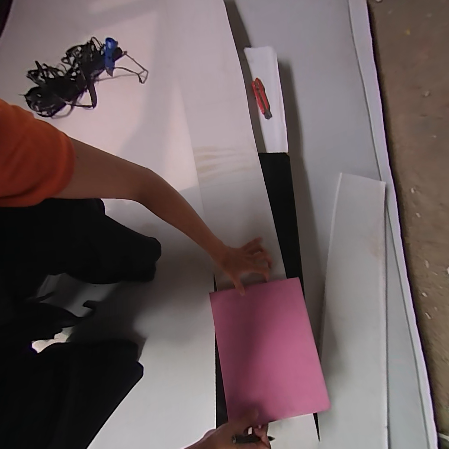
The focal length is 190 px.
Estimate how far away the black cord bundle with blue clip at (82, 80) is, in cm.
65.7
